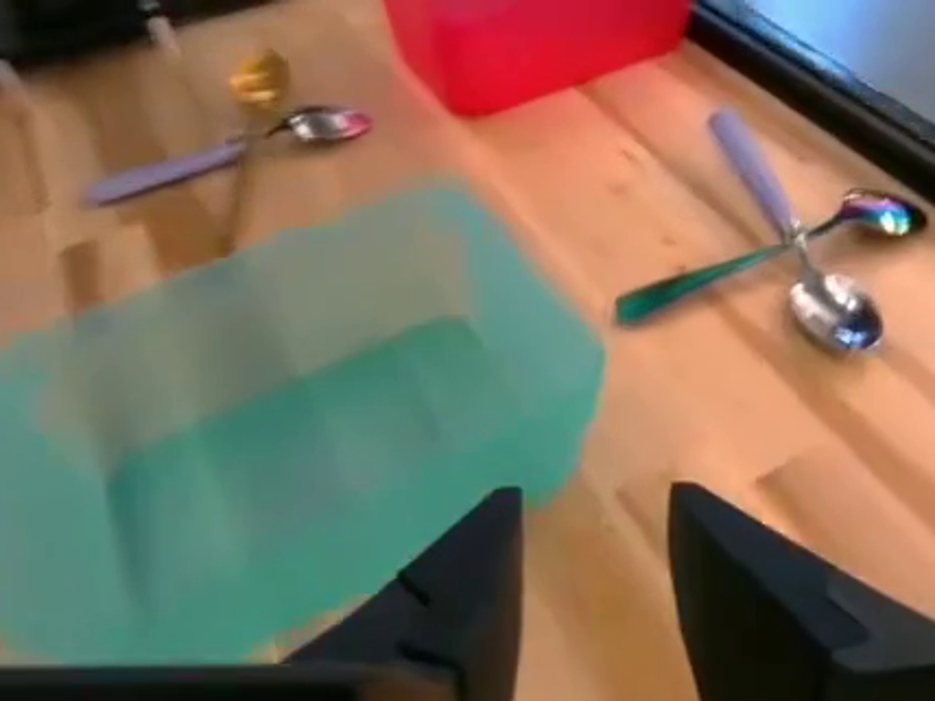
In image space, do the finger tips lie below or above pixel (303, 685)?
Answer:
Above.
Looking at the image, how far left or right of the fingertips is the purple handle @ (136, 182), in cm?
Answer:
23.7 centimeters left.
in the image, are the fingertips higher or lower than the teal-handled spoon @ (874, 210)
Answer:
Lower.
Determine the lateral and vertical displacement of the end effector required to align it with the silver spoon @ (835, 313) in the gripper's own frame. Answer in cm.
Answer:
12.4 centimeters right, 2.1 centimeters down.
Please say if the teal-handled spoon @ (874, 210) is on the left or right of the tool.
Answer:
Right.
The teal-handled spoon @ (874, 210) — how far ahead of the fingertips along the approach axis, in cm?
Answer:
25.6 centimeters.
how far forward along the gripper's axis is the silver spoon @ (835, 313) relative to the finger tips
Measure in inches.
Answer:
8.2 inches.
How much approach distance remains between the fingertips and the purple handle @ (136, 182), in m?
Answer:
0.322 meters.
